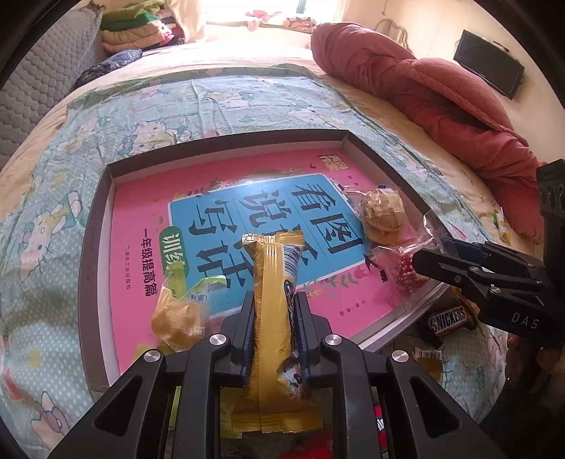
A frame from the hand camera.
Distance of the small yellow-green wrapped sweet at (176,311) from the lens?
10.0cm
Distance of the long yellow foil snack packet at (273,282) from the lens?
10.3cm
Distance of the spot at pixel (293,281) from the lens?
10.8cm
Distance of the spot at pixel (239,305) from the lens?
13.8cm
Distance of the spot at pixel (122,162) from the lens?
16.9cm
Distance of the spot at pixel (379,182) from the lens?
24.0cm
